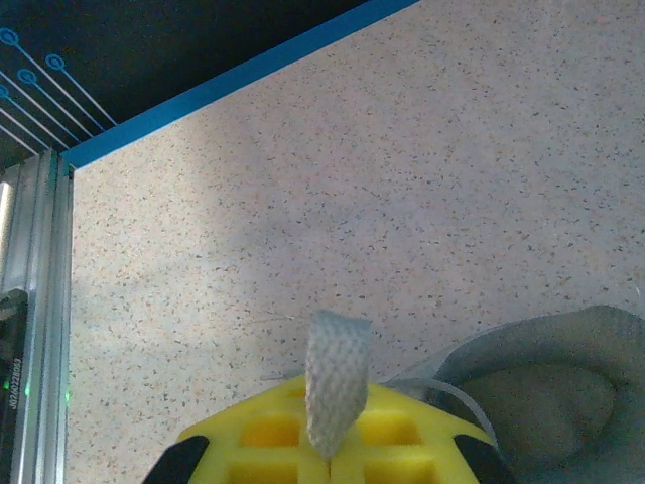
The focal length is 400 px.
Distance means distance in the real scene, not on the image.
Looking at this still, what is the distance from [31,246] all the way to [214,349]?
0.28 meters

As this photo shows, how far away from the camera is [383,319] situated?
0.931 ft

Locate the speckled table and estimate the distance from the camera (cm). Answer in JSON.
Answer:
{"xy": [383, 171], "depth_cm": 34.7}

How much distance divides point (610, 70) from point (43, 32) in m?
0.55

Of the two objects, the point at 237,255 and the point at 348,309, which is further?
the point at 237,255

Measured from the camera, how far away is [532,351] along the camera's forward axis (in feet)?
0.56

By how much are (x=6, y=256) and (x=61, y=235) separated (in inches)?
2.78

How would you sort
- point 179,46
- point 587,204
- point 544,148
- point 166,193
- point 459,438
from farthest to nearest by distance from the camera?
point 179,46 > point 166,193 > point 544,148 > point 587,204 > point 459,438

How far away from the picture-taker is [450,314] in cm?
27.2

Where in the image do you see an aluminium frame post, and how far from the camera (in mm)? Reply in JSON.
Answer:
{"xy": [35, 303], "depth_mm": 381}

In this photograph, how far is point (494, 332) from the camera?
17.6 cm

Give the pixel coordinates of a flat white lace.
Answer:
(336,378)

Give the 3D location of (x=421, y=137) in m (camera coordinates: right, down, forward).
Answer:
(0.088, -0.097, 0.354)

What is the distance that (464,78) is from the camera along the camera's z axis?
0.38m

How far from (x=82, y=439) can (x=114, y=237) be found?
0.19m

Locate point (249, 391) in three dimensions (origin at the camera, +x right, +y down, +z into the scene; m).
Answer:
(-0.054, 0.105, 0.284)

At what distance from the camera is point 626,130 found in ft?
0.99

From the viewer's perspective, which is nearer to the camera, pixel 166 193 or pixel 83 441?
pixel 83 441

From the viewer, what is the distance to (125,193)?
0.43 metres

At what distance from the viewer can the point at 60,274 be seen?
39.6 cm
